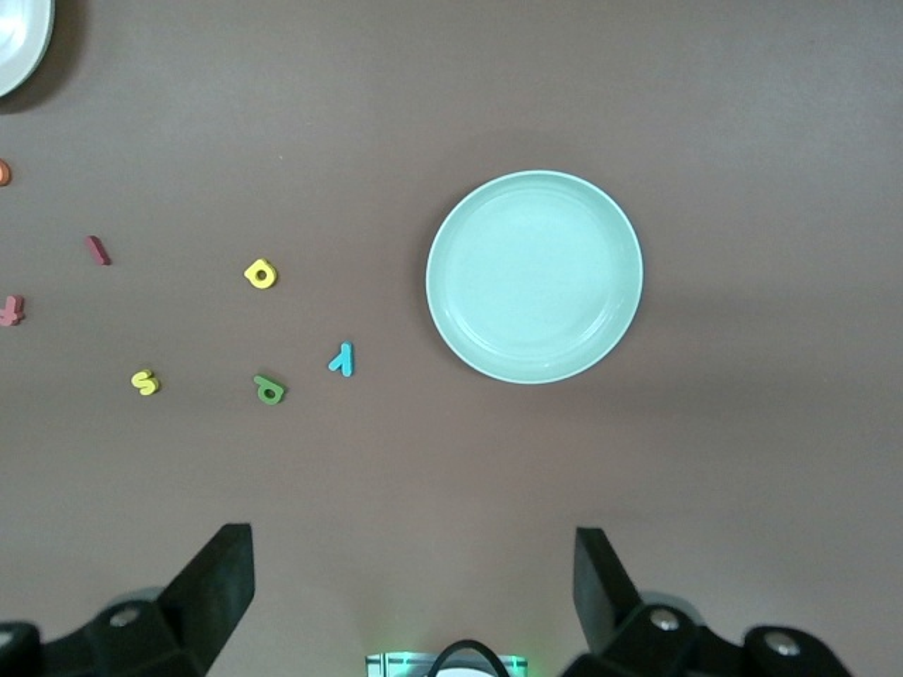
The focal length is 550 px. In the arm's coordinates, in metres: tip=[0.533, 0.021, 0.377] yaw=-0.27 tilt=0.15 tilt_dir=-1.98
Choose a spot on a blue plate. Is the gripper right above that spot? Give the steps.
Blue plate: pixel (534, 268)
Spot straight below the gripper: (447, 300)
Gap right in the image ≈ 0.082 m
Gap up in the image ≈ 0.029 m
Image right, in the arm's axes = (cos(yaw), sin(yaw)) = (cos(-0.27), sin(-0.27)) = (0.964, -0.267)
Image up, in the arm's axes = (-sin(yaw), cos(yaw)) = (0.267, 0.964)
Move = gap right × image right + gap up × image up = 0.082 × (0.964, -0.267) + 0.029 × (0.267, 0.964) = (0.087, 0.006) m
Goal = tip + move = (0.533, 0.021) + (0.087, 0.006) = (0.620, 0.027) m
Distance to move = √(0.087² + 0.006²) = 0.087 m
Lined up (within 0.02 m)? 0.087 ≥ 0.02, so no
